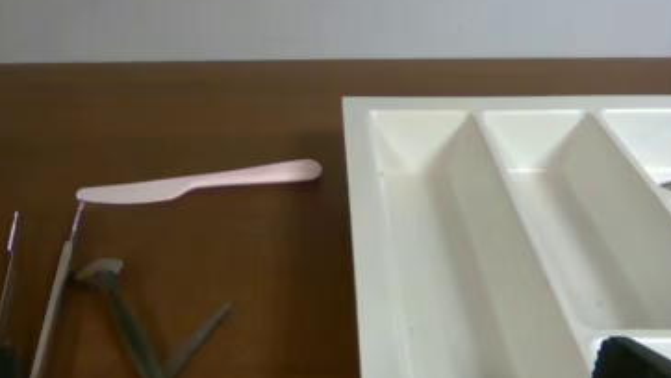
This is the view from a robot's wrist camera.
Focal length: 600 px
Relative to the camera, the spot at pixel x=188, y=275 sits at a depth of 36 centimeters.
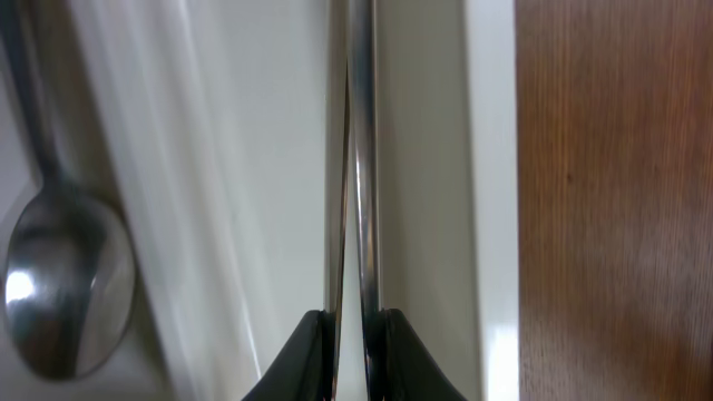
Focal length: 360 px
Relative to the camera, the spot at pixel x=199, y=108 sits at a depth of 14 centimeters.
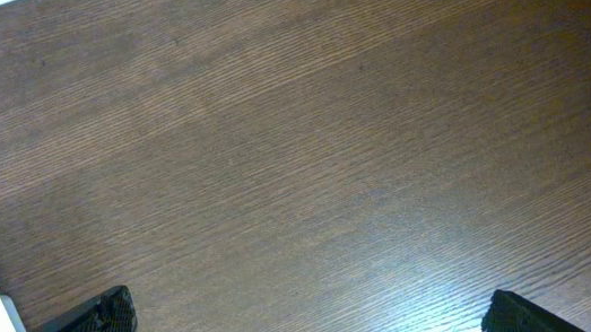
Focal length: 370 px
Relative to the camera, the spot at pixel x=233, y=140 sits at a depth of 32 centimeters.
